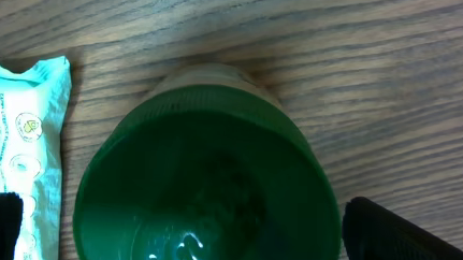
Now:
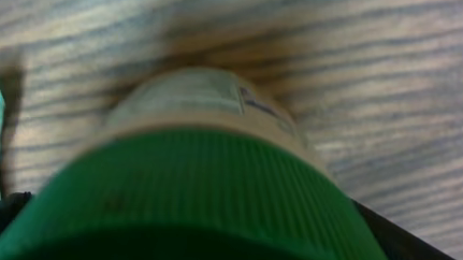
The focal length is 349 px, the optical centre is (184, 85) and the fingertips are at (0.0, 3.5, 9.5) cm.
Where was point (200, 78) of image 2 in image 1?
[213, 67]
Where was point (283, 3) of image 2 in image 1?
[271, 19]
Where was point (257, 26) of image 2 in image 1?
[253, 35]
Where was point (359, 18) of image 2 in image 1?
[325, 30]
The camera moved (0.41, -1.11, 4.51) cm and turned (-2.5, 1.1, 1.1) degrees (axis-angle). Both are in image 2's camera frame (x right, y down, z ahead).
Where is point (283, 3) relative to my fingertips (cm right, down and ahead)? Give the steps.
Match in image 1: (271, 19)
Lens distortion: small
Corrected for the turn = (271, 19) rotated by (2.5, -1.1, -1.1) degrees = (263, 2)
Shift in x = 263 − 283 = -20 px
Pixels from centre = 263 − 184 = 79 px
Depth = (focal length × move right − pixels from centre × move ahead) / shift = (349 × 0.41 − 79 × 4.51) / (-20) = (143.09 − 356.29) / (-20) = -213.2 / (-20) = 10.7 cm
Right of the camera = (x − centre x) × depth / focal length = (283 − 184) × 10.7 / 349 = 3.0 cm
Down from the camera = (y − centre y) × depth / focal length = (3 − 85) × 10.7 / 349 = -2.5 cm
From the fingertips = (right, down, depth) − fingertips = (3.0, -2.5, 10.7) − (0.0, 3.5, 9.5) = (3.0, -6.0, 1.2) cm
Would closing now pinch that exact spot? no
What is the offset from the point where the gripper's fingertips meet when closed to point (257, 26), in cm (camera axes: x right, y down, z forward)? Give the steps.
Match in image 1: (253, 35)
Lens distortion: small, but the shift is too small to rely on once the turn is undone
Estimated depth ≈ 11.2 cm
Right of the camera = (x − centre x) × depth / focal length = (257 − 184) × 11.2 / 349 = 2.3 cm
Down from the camera = (y − centre y) × depth / focal length = (26 − 85) × 11.2 / 349 = -1.9 cm
From the fingertips = (right, down, depth) − fingertips = (2.3, -1.9, 11.2) − (0.0, 3.5, 9.5) = (2.3, -5.4, 1.7) cm
Would closing now pinch that exact spot? no
